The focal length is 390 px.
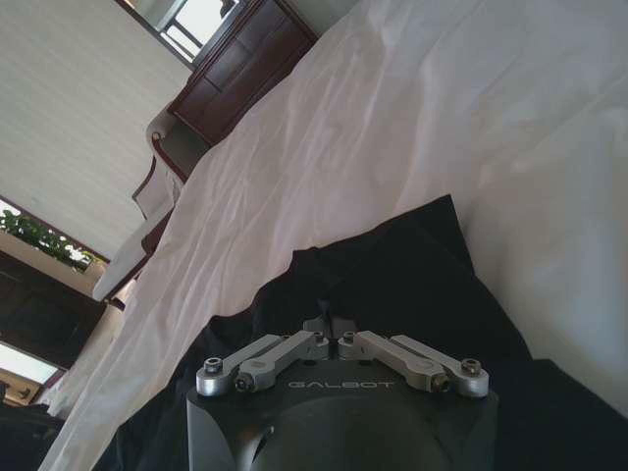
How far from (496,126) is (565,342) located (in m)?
0.218

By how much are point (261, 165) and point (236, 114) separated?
2248mm

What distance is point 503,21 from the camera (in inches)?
16.91

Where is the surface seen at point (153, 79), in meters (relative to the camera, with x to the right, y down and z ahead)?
(-1.288, -1.312, 3.152)

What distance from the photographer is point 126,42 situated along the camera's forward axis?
117.46 inches

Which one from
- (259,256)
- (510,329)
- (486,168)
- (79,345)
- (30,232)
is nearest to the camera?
(510,329)

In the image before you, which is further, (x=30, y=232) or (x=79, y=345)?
(x=30, y=232)

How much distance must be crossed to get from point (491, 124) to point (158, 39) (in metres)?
3.243

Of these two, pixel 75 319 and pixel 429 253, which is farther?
pixel 75 319

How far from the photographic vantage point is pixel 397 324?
280mm

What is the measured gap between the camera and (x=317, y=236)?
0.454 m

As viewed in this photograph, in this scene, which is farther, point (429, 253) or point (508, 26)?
point (508, 26)

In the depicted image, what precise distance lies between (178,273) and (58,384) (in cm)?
438.6

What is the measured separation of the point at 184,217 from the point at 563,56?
103.3cm

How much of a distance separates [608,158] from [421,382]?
0.701 ft

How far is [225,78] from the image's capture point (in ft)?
8.965

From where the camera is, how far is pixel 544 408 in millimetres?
177

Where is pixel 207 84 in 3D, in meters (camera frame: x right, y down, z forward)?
(-0.734, -1.109, 2.755)

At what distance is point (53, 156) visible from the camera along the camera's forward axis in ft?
11.558

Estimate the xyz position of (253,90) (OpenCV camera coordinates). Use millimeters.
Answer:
(-405, -1073, 2778)

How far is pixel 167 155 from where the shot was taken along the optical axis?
2797 mm

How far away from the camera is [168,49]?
9.796 ft

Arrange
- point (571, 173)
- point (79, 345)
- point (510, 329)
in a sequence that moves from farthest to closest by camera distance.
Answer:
point (79, 345), point (571, 173), point (510, 329)
